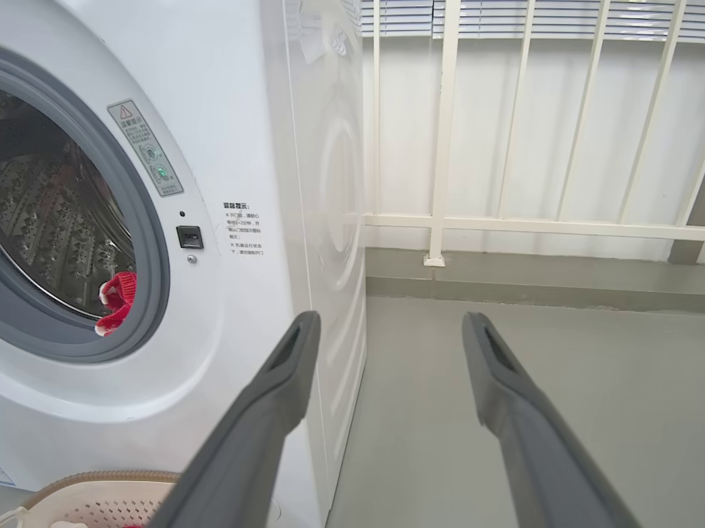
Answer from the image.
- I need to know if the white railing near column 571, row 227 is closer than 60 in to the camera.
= Yes
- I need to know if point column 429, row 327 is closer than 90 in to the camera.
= Yes
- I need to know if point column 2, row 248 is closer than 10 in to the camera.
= No
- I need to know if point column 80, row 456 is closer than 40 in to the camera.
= Yes
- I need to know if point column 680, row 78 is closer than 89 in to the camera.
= Yes
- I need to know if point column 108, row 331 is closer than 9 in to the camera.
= No
